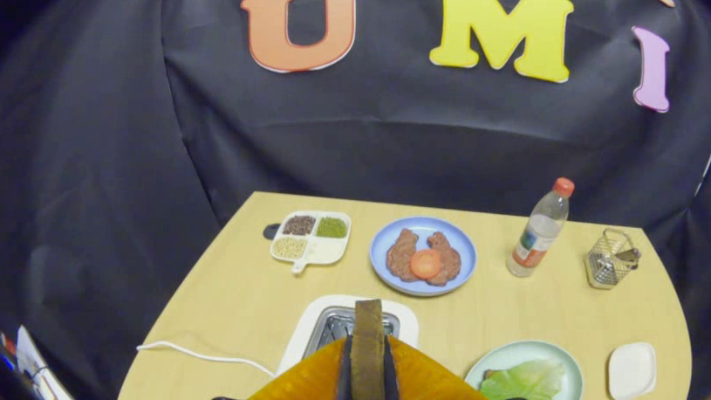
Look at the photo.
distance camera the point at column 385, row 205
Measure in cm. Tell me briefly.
Around 67.8 cm.
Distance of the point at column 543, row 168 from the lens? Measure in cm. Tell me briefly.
Approximately 64.8 cm.
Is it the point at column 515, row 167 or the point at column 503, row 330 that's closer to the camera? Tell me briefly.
The point at column 503, row 330, I think.
